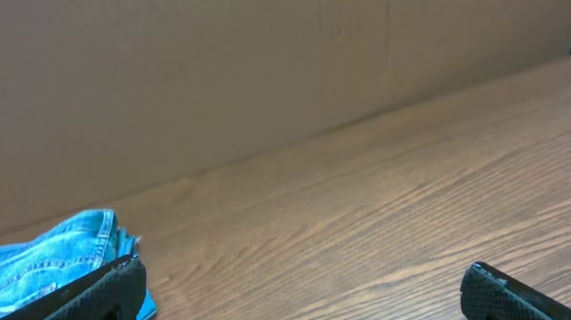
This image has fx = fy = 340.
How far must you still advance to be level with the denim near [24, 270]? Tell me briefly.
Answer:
The denim near [24, 270]: 8.4 inches.
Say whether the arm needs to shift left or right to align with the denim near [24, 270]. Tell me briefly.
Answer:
left
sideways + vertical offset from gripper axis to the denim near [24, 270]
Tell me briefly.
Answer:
Move the gripper 12.7 inches left and 8.4 inches down.
